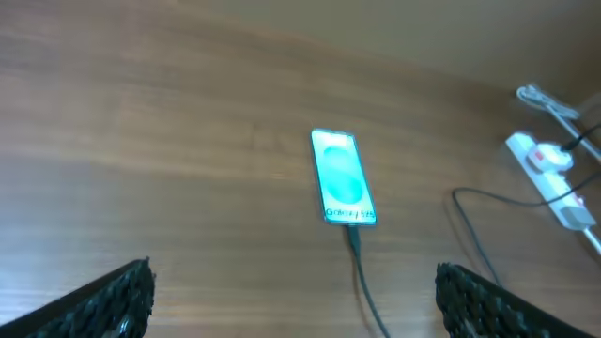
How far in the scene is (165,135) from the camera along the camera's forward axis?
14.04 inches

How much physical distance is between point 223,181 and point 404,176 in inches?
10.35

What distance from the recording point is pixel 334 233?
1.145 ft

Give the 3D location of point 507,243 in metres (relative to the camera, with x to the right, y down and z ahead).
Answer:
(0.299, 0.107, 0.436)

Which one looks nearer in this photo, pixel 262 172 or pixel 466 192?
pixel 262 172

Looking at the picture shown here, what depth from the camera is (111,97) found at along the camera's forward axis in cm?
36.5

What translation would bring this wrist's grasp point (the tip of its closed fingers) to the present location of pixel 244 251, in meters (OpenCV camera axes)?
(-0.055, 0.047, 0.206)

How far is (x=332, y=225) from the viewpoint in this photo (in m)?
0.355

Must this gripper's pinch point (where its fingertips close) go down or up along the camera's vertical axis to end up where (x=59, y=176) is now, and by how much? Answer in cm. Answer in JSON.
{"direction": "up", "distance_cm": 2.8}

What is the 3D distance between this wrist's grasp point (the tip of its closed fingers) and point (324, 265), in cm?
23.6

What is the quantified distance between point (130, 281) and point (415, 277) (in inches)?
13.12

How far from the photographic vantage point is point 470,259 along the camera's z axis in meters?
0.393

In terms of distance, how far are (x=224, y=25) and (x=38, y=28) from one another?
0.881 feet

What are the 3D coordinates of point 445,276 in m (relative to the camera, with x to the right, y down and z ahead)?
(0.047, 0.034, 0.098)

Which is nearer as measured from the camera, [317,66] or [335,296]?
[335,296]

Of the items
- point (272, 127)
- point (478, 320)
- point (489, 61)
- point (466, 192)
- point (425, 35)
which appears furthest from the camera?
point (489, 61)

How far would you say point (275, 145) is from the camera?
0.405m

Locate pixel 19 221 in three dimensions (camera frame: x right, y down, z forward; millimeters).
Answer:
(-236, 43, 253)

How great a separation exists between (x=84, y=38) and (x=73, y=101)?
0.425 feet

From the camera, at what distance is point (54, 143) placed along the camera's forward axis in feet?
1.000

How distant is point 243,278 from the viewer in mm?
285

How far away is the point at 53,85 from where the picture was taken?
0.349m

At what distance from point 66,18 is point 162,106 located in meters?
0.210

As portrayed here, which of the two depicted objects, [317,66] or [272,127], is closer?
[272,127]

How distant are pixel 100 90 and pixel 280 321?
0.337 meters

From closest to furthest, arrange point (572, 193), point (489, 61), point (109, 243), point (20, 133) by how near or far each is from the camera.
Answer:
1. point (109, 243)
2. point (20, 133)
3. point (572, 193)
4. point (489, 61)

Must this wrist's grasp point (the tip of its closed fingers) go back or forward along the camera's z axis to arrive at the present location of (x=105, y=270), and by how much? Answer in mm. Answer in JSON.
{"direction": "forward", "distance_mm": 156}
